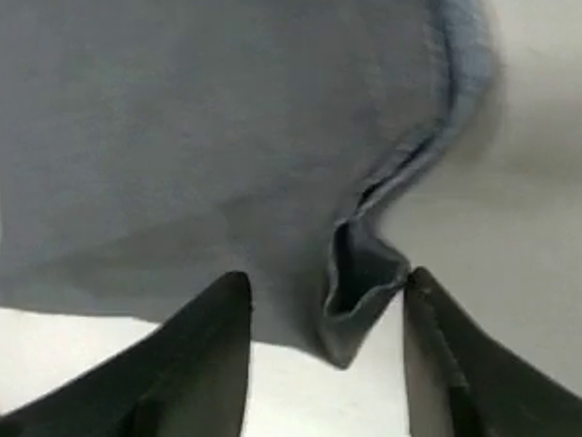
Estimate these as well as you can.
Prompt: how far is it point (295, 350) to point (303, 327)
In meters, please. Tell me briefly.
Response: The direct distance between point (295, 350) and point (303, 327) works out to 0.031 meters.

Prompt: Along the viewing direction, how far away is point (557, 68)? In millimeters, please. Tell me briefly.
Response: Seen from the camera, point (557, 68) lies at a depth of 143 millimeters.

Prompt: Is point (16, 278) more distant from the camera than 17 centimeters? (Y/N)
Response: Y.

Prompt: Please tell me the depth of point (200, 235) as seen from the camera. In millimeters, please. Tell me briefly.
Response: Measured from the camera, point (200, 235) is 234 millimeters away.

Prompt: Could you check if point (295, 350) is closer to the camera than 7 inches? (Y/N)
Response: N.

